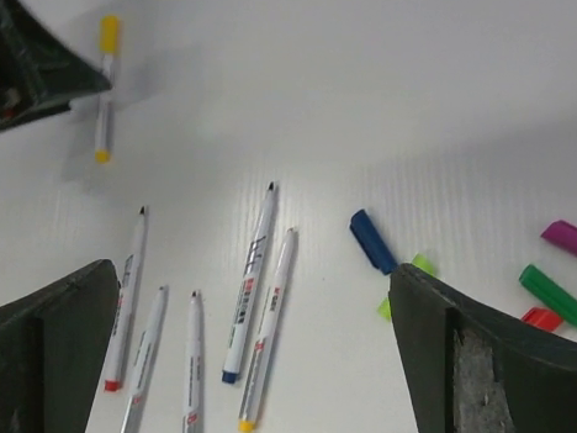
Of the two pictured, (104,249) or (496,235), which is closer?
(496,235)

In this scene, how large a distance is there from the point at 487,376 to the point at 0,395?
86 mm

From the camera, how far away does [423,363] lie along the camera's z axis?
0.383 ft

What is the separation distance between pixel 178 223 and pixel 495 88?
231 millimetres

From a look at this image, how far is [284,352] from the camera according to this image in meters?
0.30

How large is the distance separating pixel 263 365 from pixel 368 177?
136 mm

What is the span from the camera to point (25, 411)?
9.3 cm

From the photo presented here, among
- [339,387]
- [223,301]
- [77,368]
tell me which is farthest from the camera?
[223,301]

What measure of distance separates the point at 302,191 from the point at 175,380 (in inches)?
6.03

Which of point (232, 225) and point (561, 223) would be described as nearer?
point (561, 223)

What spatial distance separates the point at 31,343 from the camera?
0.314 feet

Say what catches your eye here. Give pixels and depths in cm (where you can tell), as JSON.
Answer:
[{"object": "red cap", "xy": [538, 318]}, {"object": "blue cap", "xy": [374, 241], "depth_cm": 29.3}]

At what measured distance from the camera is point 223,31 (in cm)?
38.6

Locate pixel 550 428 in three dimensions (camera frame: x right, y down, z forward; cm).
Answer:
(3.4, 2.8, 6.4)

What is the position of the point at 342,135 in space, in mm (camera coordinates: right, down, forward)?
(36, -55, 326)

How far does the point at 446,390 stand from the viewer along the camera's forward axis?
0.10 m

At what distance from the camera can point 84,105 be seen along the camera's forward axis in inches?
16.59

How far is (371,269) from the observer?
29.7 cm
